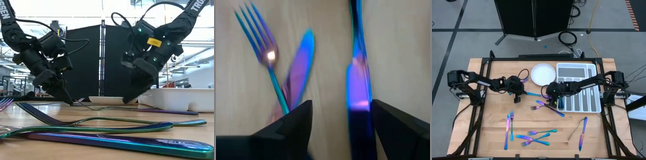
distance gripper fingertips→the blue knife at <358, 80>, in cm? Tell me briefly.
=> 2.9 centimeters away.
